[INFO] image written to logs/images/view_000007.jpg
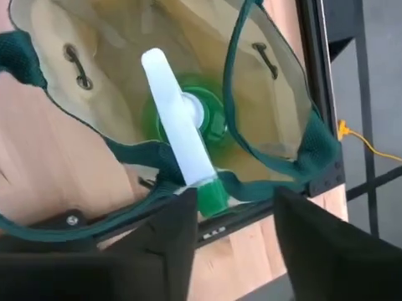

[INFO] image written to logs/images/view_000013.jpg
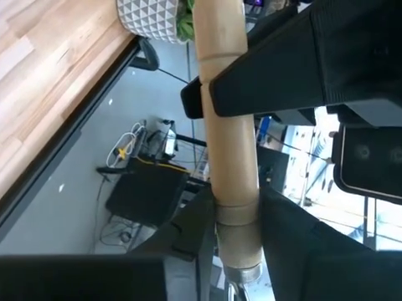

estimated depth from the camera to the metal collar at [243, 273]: 0.098 meters.
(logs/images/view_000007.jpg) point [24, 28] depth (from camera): 0.129 meters.
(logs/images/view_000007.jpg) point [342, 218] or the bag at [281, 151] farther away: Point [342, 218].
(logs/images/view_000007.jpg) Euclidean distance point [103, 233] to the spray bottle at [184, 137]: 0.195 meters.
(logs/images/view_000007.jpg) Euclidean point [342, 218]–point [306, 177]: 0.276 meters.
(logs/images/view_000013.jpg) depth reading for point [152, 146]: 2.991 meters.
